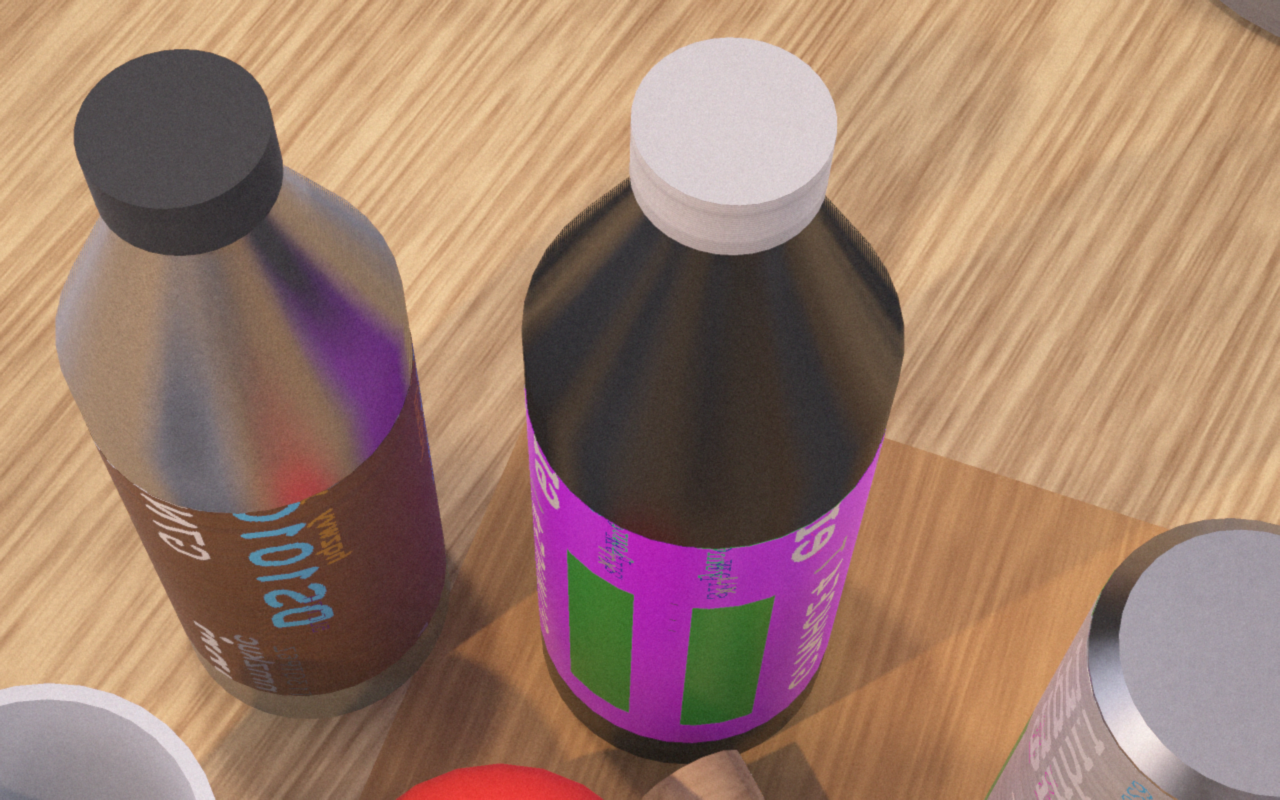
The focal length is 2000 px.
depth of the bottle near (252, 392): 33.2 cm.
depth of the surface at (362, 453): 35.7 cm.
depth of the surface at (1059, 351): 49.9 cm.
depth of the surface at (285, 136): 52.6 cm.
